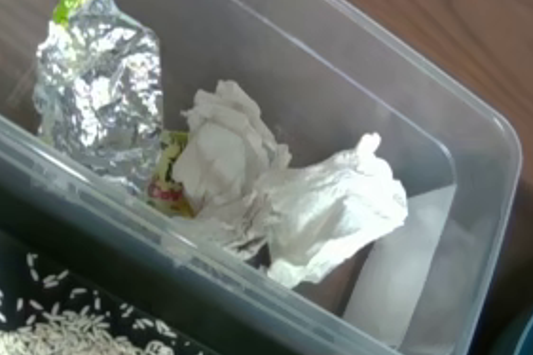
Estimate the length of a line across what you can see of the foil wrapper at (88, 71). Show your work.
Physical size: about 6.5 cm
Endpoints: (40, 44), (162, 113)
Size in pixels = sqrt((162 - 40)^2 + (113 - 44)^2) = 140 px
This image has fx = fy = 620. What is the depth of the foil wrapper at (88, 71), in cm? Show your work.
Distance = focal length * physical size / size in pixels = 620 * 6.5 / 140 = 28.8 cm
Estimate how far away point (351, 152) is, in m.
0.308
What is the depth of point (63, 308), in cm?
29.0
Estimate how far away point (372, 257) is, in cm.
33.6
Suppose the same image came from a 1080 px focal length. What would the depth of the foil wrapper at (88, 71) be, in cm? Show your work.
Distance = focal length * physical size / size in pixels = 1080 * 6.5 / 140 = 50.1 cm
